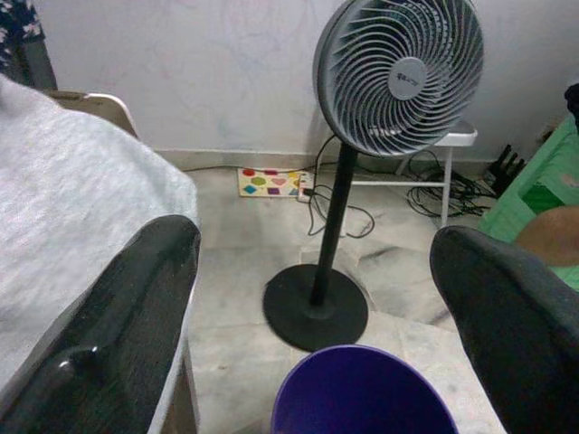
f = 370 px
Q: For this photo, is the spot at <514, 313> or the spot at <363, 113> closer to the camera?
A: The spot at <514, 313>.
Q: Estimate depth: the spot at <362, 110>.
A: 570 mm.
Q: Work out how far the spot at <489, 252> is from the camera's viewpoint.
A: 80 mm.
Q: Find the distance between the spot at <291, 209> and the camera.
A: 1341 mm.
